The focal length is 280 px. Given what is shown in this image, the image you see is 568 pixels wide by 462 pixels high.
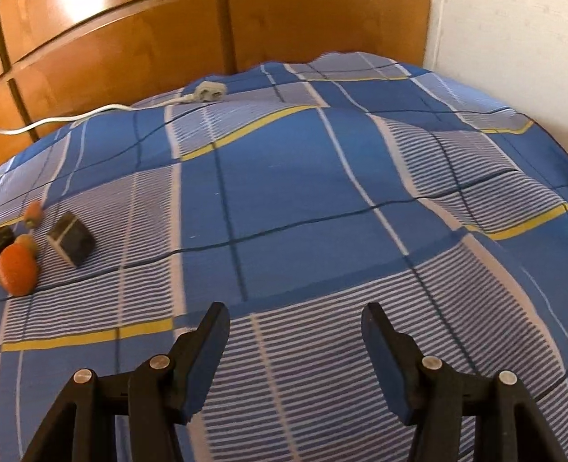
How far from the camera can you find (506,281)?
11.3 centimetres

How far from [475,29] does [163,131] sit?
514 millimetres

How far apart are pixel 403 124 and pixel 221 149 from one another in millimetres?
155

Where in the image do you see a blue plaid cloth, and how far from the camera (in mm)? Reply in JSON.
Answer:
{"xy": [283, 189], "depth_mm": 198}

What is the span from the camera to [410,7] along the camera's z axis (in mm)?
353

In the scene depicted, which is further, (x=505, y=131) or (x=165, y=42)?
(x=165, y=42)

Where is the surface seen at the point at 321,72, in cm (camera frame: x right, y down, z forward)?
(5.5, -24.2, 37.1)

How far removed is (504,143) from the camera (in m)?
0.241

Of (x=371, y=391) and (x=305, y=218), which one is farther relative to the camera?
(x=305, y=218)

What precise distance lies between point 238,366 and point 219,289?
44mm

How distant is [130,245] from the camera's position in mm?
172

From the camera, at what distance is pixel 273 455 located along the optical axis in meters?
0.088

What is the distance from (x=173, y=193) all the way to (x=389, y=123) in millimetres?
179

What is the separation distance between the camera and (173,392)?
0.202 ft

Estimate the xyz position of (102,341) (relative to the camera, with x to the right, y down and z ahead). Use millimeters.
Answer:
(-105, 63, 125)

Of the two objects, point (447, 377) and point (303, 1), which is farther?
point (303, 1)

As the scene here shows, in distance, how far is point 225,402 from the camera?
105 millimetres

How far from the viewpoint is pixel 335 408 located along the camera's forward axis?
101mm
